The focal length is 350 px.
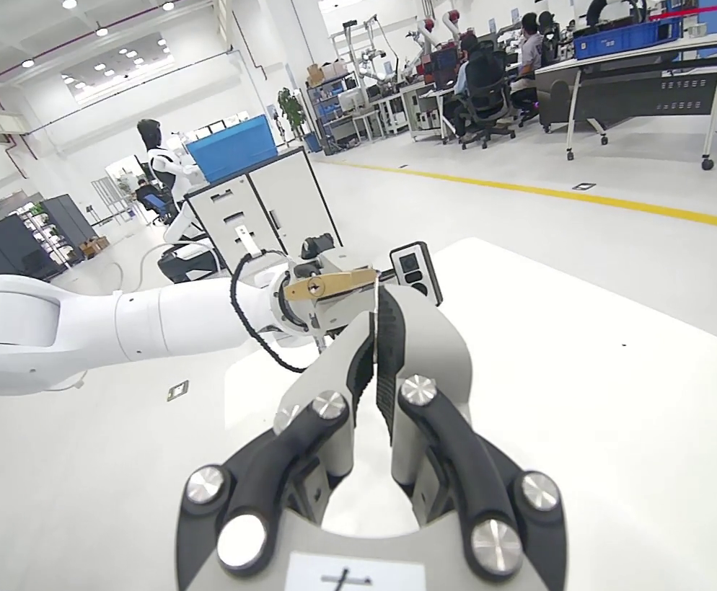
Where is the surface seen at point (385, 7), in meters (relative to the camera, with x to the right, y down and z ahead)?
(0.509, -5.243, 6.133)

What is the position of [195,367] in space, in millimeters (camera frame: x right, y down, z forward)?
(-1099, 488, 2261)

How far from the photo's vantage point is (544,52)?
359.0 cm

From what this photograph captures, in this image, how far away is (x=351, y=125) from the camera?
6.270 metres

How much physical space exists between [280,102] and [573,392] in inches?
270.65

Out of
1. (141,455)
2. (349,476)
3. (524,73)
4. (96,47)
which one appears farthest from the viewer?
(96,47)

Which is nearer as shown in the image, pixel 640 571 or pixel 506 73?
pixel 640 571

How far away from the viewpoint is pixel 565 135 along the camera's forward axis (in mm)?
3369

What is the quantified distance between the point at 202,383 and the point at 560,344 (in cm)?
209.5

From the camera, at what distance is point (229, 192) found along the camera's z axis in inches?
81.87

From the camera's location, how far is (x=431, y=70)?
4.679m

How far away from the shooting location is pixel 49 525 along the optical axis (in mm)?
1529

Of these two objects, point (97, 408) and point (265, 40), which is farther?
point (265, 40)

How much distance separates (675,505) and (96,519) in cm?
214.0

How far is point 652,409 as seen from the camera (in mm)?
325

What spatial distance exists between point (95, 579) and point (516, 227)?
111.46 inches

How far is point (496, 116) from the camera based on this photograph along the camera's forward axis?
413.0cm

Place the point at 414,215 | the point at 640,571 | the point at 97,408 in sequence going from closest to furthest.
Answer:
the point at 640,571
the point at 97,408
the point at 414,215

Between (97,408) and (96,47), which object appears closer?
(97,408)

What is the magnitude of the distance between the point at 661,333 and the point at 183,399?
2233 millimetres

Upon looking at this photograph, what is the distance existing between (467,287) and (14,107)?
26.291 ft

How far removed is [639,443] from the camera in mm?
305

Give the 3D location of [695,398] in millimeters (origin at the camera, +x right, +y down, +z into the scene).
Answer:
(336, 101, 315)
